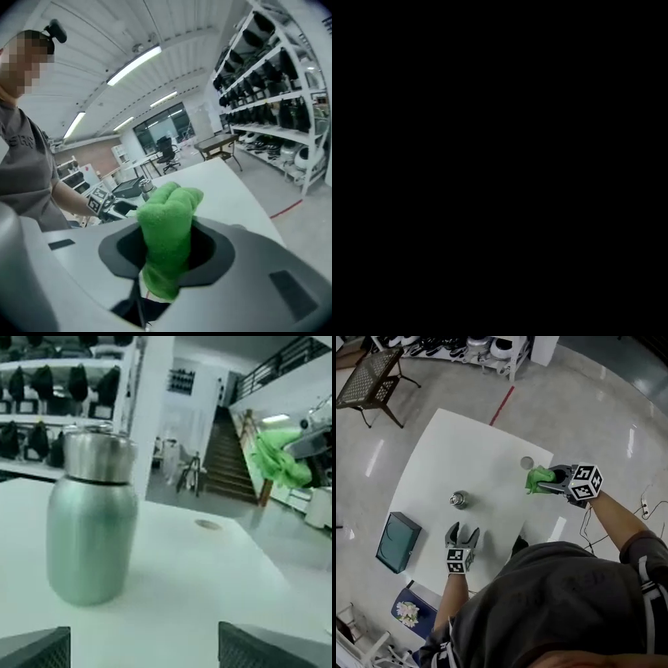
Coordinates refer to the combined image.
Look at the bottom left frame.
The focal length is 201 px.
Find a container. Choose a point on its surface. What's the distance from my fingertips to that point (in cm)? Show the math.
Where the fingertips would meet: at (156, 620), depth ≈ 11.0 cm
Container: at (90, 515), depth ≈ 13.9 cm
Forward = object depth − fingertip depth = 13.9 − 11.0 = 2.9 cm
Right of the fingertips ≈ -4.5 cm
Down from the fingertips ≈ -6.3 cm
Distance = √(forward² + right² + down²) = √(2.9² + (-4.5)² + (-6.3)²) = 8.3 cm
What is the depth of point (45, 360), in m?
1.133
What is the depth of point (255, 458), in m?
0.281
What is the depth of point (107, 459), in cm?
13.4
